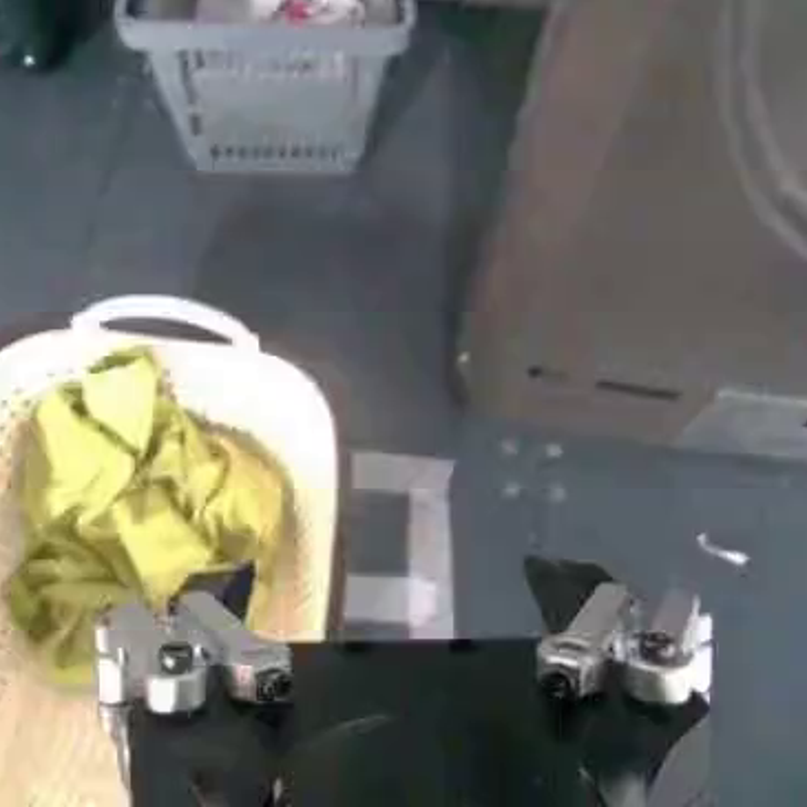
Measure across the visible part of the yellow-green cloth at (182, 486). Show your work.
True size ≈ 20.2 cm
Opposite edges: (26, 547), (267, 454)
Size in pixels = √((267 − 26)² + (547 − 454)²) = 258 px
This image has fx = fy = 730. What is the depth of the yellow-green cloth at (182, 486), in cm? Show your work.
Distance = focal length × true size ÷ size in pixels = 730 × 20.2 ÷ 258 = 57.2 cm
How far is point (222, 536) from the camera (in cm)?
56.8
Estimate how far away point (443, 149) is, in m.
0.923
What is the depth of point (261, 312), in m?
0.790
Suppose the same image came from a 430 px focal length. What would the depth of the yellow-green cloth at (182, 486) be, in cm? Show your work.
Distance = focal length × true size ÷ size in pixels = 430 × 20.2 ÷ 258 = 33.7 cm
